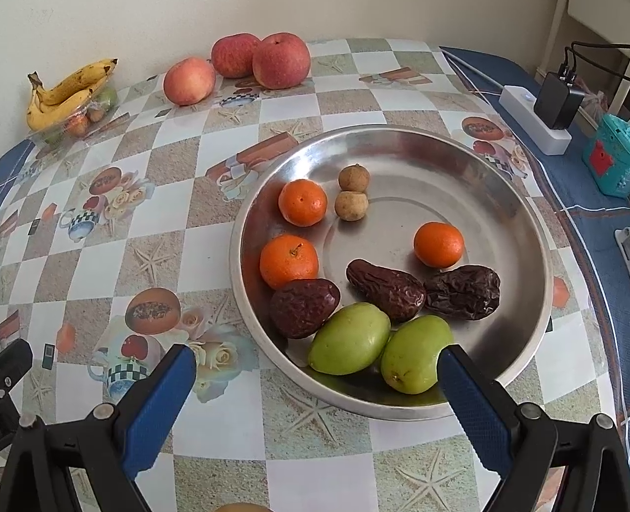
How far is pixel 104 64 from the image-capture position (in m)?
0.316

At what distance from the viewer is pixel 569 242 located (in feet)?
0.685

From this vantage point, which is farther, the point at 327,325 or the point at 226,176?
the point at 226,176

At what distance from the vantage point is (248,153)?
279 millimetres

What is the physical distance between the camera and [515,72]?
0.385m

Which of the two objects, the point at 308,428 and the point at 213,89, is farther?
the point at 213,89

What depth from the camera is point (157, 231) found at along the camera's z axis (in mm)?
248

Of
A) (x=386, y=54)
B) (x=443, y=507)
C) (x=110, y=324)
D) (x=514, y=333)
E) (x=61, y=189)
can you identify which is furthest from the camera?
(x=386, y=54)

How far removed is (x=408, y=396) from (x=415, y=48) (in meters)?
0.479

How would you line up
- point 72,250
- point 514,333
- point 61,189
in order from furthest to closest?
point 61,189
point 72,250
point 514,333

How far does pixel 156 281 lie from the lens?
22.1 centimetres

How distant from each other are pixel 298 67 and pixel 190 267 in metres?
0.264

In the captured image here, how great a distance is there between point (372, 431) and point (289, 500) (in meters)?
0.068

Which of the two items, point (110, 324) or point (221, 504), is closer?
point (221, 504)

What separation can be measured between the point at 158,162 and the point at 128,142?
0.086 m

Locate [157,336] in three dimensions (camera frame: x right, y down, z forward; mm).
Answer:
(-117, 59, 198)

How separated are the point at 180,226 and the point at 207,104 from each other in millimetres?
197

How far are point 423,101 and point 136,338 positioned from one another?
37.1 centimetres

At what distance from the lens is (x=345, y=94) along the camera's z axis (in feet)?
1.050

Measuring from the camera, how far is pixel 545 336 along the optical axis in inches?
6.90

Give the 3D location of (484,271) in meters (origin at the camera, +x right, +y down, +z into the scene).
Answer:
(0.109, 0.010, 0.174)

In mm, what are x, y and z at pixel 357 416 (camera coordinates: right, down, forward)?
(26, 98, 166)

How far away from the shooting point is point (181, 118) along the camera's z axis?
0.327 m
